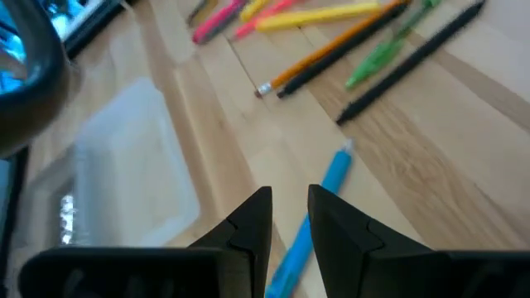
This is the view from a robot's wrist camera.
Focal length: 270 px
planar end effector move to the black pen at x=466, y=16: Right: 148 millimeters; up: 84 millimeters
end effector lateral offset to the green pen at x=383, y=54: Right: 90 millimeters
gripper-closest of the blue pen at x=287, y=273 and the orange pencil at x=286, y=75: The blue pen
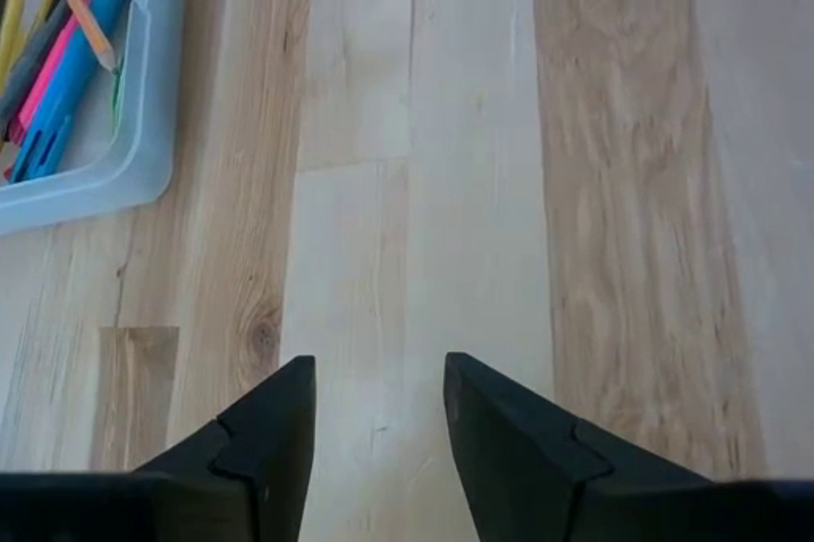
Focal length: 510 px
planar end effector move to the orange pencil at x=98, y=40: Left: 118 millimeters; up: 83 millimeters
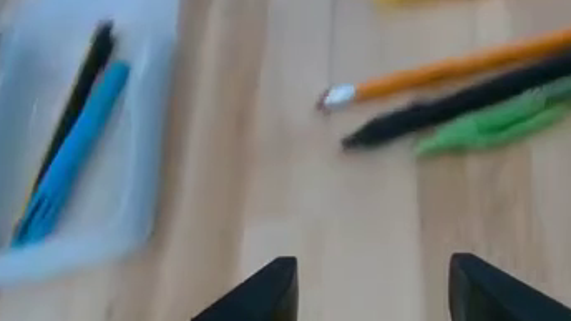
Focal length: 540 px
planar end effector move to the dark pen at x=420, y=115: Right: 30 millimeters; up: 5 millimeters
